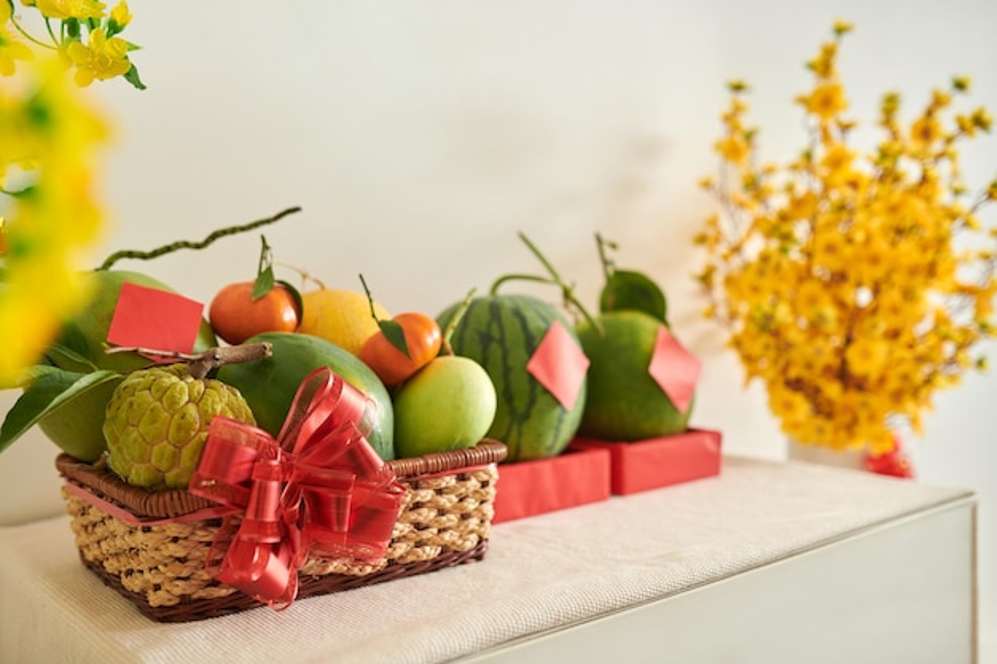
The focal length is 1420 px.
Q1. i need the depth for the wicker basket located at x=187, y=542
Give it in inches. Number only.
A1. 37.9

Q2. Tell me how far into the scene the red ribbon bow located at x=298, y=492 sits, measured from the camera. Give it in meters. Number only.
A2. 0.976

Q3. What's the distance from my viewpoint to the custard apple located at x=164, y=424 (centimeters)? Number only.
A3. 95.8

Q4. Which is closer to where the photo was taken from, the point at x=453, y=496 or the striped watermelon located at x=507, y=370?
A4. point at x=453, y=496

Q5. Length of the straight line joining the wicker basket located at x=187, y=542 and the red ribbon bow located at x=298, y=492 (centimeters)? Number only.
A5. 8.2

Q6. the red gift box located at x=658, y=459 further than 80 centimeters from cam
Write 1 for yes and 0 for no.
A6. 1

